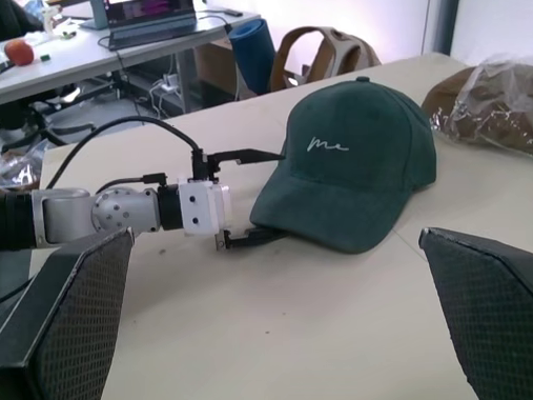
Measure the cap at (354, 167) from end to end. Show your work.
Actual size ≈ 16.3 cm
Edge pixels: (286, 141), (413, 191)
Size in the image = √((413 − 286)² + (191 − 141)²) = 136 px
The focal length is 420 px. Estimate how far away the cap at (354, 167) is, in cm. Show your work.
Depth = focal length × actual size ÷ size in the image = 420 × 16.3 ÷ 136 = 50.3 cm
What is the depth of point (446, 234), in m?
0.09
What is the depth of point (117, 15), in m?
1.52
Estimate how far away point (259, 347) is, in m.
0.36
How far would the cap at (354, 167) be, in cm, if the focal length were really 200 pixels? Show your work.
Depth = focal length × actual size ÷ size in the image = 200 × 16.3 ÷ 136 = 24.0 cm
